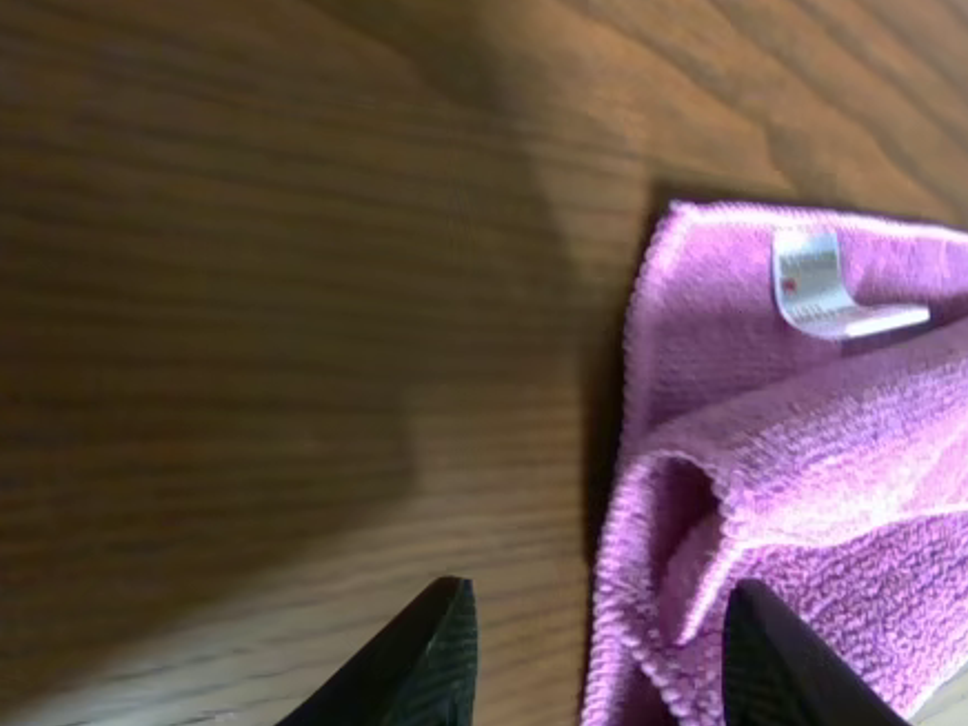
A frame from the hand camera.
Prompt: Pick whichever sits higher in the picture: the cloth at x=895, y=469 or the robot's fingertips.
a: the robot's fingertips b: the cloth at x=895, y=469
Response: b: the cloth at x=895, y=469

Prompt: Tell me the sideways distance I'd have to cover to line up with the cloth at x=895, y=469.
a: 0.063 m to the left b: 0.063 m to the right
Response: b: 0.063 m to the right

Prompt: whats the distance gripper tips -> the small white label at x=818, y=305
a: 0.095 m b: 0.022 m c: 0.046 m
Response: a: 0.095 m

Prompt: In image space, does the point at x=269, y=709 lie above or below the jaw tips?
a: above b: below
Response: b: below

